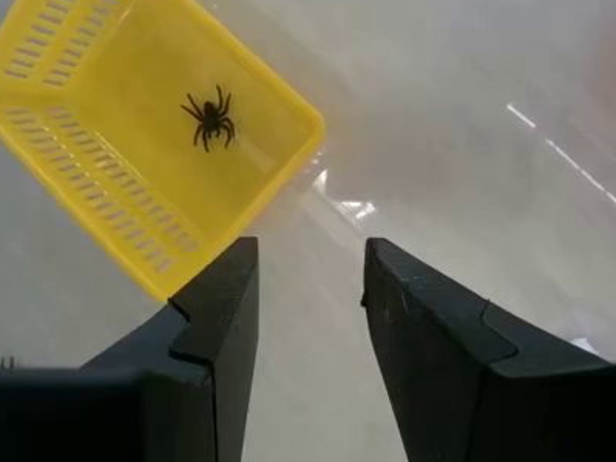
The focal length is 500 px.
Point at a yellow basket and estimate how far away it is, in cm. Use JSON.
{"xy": [108, 45], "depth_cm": 28.1}
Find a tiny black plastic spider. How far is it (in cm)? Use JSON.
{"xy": [213, 121], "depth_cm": 26.9}
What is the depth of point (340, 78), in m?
0.253
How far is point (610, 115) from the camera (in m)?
0.221
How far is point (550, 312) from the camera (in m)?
0.237
